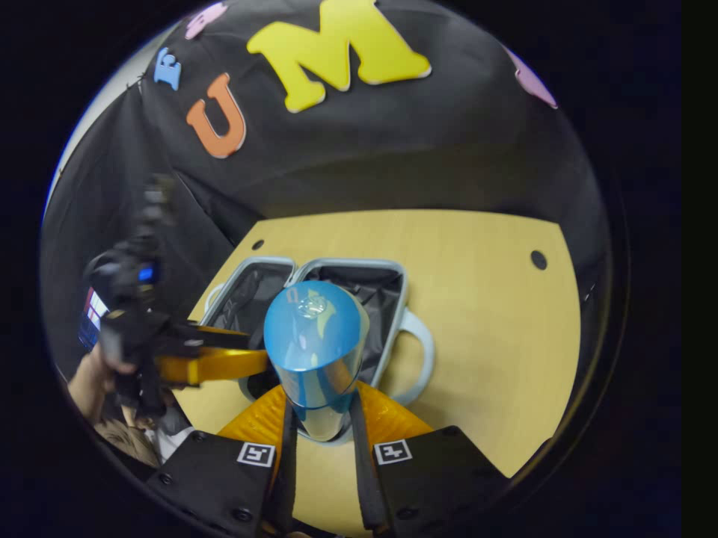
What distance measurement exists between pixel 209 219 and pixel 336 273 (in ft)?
1.766

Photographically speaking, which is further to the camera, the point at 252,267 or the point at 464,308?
the point at 252,267

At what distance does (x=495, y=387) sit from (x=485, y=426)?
0.072 meters

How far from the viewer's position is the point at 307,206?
709 millimetres

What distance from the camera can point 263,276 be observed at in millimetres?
585

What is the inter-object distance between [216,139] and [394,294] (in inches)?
25.86

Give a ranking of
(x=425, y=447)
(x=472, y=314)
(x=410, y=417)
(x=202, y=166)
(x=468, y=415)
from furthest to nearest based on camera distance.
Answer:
(x=202, y=166) → (x=472, y=314) → (x=468, y=415) → (x=410, y=417) → (x=425, y=447)

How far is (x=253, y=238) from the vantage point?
778 millimetres

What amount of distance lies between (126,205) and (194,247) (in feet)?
1.166

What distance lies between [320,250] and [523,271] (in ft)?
1.575

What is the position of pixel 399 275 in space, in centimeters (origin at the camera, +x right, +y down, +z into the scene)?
(7.0, 1.1, 42.3)

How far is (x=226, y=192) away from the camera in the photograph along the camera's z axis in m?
0.644

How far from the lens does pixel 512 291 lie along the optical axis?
0.390 meters

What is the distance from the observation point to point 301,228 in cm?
71.5

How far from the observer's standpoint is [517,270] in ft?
1.355

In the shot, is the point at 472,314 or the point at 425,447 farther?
the point at 472,314

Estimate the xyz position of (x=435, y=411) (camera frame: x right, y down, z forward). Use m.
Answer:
(0.128, 0.238, 0.301)

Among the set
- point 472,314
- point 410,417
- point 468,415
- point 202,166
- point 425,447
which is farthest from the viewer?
point 202,166

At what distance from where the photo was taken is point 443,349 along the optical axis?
0.371 metres

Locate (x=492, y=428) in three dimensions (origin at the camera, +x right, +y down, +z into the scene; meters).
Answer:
(0.217, 0.256, 0.248)

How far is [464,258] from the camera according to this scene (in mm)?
479

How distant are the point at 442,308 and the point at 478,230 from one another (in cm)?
23.7
